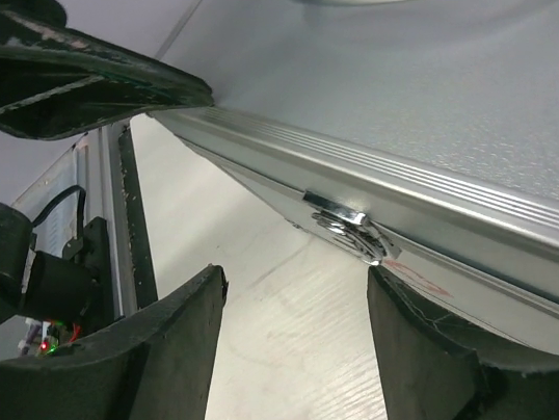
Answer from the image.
> Please compute the straight-line distance between pixel (114,359) and pixel (278,66). [centimetres]
about 10.0 centimetres
> What distance is pixel (143,269) from the camera at in centimetres?
about 40.3 centimetres
> Work out how far pixel (114,359) is from the camera's viewpoint. [centimetres]
about 6.6 centimetres
> Give me the direct distance from pixel (508,254) to pixel (505,347). [centimetres]
about 2.0 centimetres
> What is the distance between the camera and pixel (505,347) in centimetres?
about 7.3 centimetres
> For this image, determine the depth of pixel (278,66). [centimetres]
about 13.2 centimetres
> please estimate depth for pixel (508,254)
[centimetres]
about 8.3 centimetres
